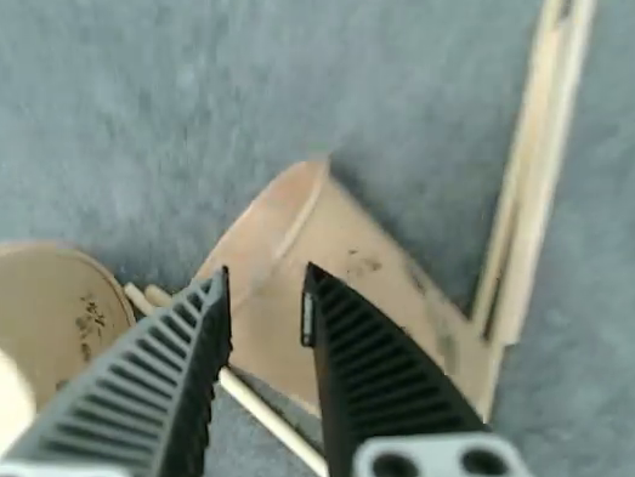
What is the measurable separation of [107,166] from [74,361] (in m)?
0.086

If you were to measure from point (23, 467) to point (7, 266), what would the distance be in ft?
0.375

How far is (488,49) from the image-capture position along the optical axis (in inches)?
8.97

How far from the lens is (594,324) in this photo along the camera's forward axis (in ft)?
0.780

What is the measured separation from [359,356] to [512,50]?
6.95 inches

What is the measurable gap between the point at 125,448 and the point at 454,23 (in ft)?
0.672

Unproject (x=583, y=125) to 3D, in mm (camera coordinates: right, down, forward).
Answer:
(110, -47, 235)

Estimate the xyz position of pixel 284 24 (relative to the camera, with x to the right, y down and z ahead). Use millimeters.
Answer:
(-13, -85, 215)

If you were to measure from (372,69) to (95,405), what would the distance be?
0.568 feet

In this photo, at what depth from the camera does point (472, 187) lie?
0.227 metres

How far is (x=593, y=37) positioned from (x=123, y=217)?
207mm

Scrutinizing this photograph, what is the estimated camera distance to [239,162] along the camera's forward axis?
0.214 metres

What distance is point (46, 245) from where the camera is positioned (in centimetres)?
20.3

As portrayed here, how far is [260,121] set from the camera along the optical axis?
0.215 m

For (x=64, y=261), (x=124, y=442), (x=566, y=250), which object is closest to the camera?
(x=124, y=442)

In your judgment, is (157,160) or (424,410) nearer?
(424,410)

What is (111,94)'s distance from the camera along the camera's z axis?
0.208 meters

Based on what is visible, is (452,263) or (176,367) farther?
(452,263)

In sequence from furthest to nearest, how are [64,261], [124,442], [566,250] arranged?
[566,250]
[64,261]
[124,442]

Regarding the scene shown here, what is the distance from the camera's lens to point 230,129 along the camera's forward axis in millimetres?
213

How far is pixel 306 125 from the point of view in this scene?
0.713 feet

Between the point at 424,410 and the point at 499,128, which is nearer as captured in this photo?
the point at 424,410

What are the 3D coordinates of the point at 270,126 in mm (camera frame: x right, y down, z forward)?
(-19, -44, 215)
